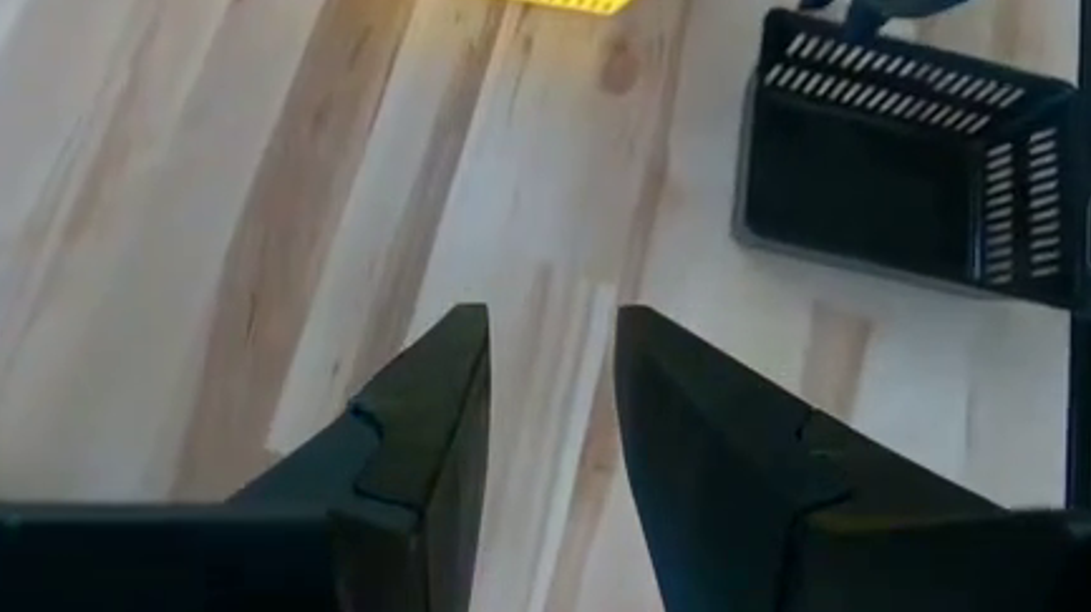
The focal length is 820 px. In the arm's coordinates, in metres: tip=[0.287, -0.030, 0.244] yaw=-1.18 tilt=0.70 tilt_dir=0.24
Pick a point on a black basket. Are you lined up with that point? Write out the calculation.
Black basket: at (915, 175)
Where the gripper would land if lowered vertically: (447, 449)
Error right in the image ~ 0.241 m
Error up in the image ~ 0.136 m
Image right, in the arm's axes = (cos(yaw), sin(yaw)) = (cos(-1.18), sin(-1.18)) = (0.381, -0.925)
Image up, in the arm's axes = (-sin(yaw), cos(yaw)) = (0.925, 0.381)
Move = error right * image right + error up * image up = 0.241 * (0.381, -0.925) + 0.136 * (0.925, 0.381) = (0.218, -0.171) m
Goal = tip + move = (0.287, -0.030) + (0.218, -0.171) = (0.505, -0.201) m
Length of the move = sqrt(0.218**2 + (-0.171)**2) = 0.277 m
Lined up (within 0.02 m)? 0.277 >= 0.02, so no
